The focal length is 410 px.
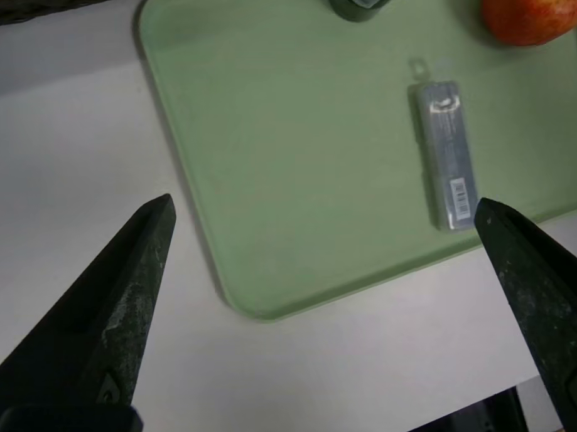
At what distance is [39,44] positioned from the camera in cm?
30.2

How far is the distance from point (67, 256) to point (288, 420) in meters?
0.219

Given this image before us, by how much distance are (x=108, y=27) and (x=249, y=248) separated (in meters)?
0.200

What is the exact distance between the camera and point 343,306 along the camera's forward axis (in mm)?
340

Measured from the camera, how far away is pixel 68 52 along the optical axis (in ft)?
1.001

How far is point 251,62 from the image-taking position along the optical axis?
0.325m

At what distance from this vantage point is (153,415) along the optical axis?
12.46 inches

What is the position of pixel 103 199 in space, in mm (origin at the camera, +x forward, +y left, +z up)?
(310, 141, 13)

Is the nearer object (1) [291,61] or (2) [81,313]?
(2) [81,313]

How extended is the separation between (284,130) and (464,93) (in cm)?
16.4

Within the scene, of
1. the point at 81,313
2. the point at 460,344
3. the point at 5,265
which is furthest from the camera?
the point at 460,344

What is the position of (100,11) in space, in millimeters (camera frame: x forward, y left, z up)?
(308, 143, 155)

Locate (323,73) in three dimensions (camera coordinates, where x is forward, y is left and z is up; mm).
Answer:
(334, -29, 118)

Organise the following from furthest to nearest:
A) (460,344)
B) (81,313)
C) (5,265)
(460,344) → (5,265) → (81,313)

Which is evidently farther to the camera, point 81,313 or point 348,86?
point 348,86

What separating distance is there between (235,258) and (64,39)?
0.686ft

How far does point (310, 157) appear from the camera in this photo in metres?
0.333

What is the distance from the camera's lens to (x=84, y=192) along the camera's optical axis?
12.11 inches

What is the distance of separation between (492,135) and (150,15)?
302 millimetres

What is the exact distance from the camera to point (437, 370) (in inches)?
13.92

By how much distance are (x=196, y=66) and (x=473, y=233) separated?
0.273m

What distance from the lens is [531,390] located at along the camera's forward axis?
371 mm

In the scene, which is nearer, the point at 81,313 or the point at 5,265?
the point at 81,313
